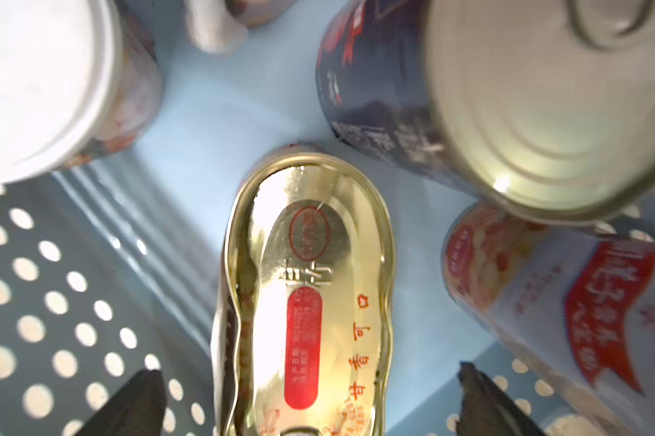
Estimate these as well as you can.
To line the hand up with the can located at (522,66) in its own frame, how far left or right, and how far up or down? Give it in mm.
43 mm to the right, 72 mm up
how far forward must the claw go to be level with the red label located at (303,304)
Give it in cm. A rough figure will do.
5 cm
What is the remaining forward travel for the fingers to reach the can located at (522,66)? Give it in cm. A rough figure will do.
2 cm
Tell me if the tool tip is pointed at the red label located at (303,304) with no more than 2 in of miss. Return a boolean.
true
